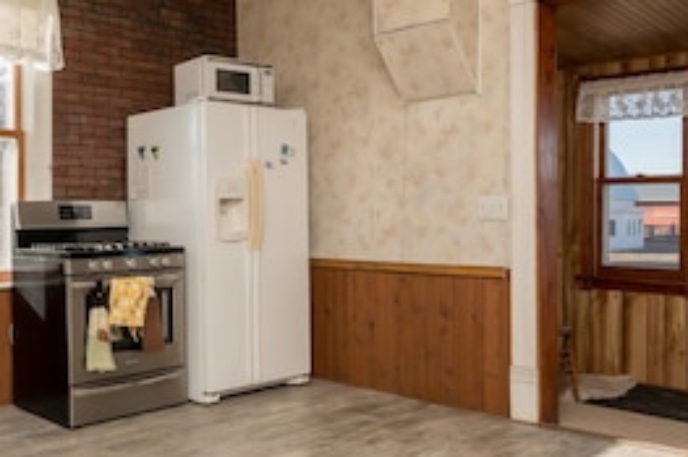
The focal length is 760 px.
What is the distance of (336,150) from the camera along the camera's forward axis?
534 cm

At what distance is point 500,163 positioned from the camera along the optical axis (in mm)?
4542

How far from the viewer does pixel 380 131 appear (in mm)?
5080

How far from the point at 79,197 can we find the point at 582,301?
4.01 m

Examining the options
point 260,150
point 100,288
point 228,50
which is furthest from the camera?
point 228,50

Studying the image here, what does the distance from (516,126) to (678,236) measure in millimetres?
2271

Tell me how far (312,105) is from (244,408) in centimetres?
219

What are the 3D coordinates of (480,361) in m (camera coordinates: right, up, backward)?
(0.73, -0.77, -4.68)

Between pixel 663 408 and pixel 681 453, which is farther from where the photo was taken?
pixel 663 408

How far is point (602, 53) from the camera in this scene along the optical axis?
20.1ft

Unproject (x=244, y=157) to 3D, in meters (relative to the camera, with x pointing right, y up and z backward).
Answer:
(-0.66, 0.46, -4.83)

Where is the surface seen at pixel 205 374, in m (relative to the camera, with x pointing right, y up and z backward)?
(-0.87, -0.90, -4.61)

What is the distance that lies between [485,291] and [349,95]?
1.59 m

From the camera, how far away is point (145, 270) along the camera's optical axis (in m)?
4.36

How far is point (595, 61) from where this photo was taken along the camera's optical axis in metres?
6.37

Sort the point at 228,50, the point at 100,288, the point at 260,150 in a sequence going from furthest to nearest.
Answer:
the point at 228,50 → the point at 260,150 → the point at 100,288

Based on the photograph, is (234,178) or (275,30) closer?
(234,178)

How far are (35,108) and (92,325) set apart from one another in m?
1.53

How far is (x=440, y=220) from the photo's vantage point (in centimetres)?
482

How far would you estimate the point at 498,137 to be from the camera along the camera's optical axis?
454cm

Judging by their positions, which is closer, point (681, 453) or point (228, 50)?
point (681, 453)

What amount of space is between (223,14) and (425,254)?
2.47m

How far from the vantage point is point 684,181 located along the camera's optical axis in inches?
240
